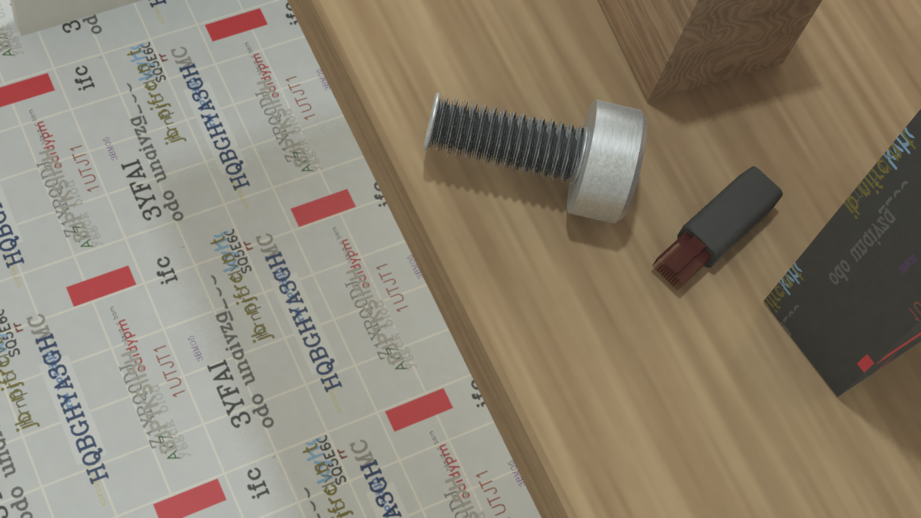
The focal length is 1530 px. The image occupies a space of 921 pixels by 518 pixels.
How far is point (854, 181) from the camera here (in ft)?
1.748

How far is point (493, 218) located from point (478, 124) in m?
0.033

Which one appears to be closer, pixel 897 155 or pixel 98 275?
pixel 897 155

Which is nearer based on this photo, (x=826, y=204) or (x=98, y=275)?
(x=826, y=204)

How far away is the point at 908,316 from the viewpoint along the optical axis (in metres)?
0.442

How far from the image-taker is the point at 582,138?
0.491 meters

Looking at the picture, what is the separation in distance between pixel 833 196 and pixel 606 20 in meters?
0.101

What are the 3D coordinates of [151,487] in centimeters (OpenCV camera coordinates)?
(-26.0, 19.2, 128.8)

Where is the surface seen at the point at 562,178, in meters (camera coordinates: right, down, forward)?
(0.033, -0.026, 0.500)

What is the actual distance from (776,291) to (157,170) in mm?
997

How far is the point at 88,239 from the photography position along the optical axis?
137.4 centimetres

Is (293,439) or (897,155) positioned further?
(293,439)

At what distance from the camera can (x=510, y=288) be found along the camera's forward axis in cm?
49.6

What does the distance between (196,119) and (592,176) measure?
1.007m

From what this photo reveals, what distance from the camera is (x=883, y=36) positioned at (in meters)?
0.561

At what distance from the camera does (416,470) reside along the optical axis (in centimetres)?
132.8

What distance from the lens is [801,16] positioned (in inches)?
20.38
